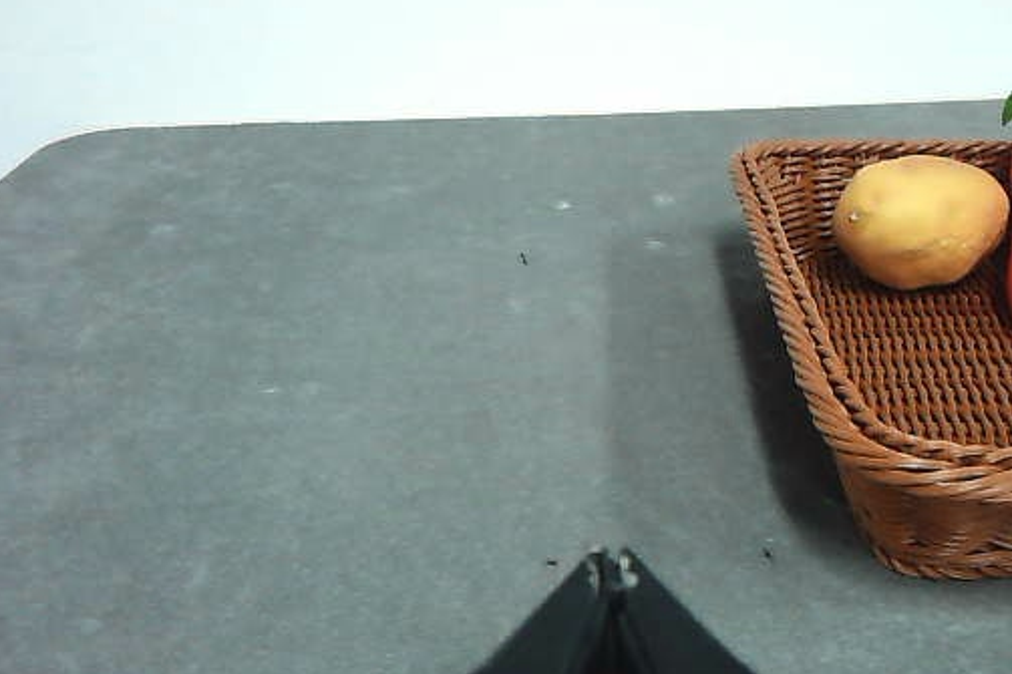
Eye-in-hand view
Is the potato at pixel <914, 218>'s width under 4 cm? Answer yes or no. no
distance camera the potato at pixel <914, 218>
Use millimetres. Its depth is about 419 mm.
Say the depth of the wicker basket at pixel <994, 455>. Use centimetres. Its depth is about 25.9 cm.
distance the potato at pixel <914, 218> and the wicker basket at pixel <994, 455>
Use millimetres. About 190 mm.
